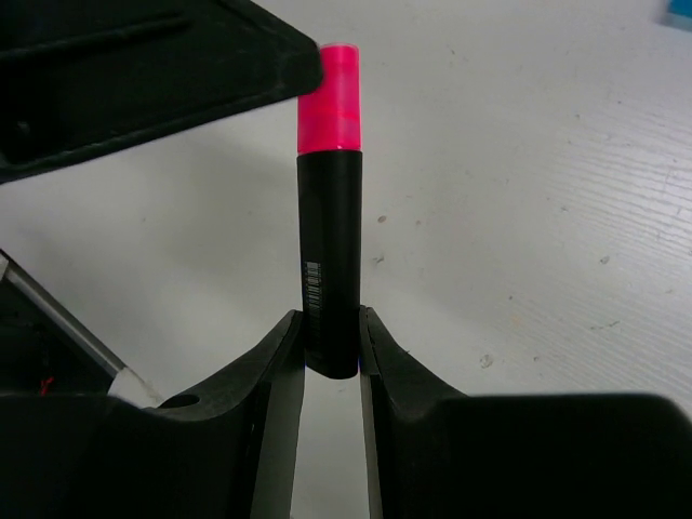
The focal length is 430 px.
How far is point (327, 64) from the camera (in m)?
0.13
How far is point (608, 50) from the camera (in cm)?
23.5
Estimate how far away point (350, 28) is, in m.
0.30
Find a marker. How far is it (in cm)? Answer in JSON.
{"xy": [330, 157], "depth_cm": 13.0}
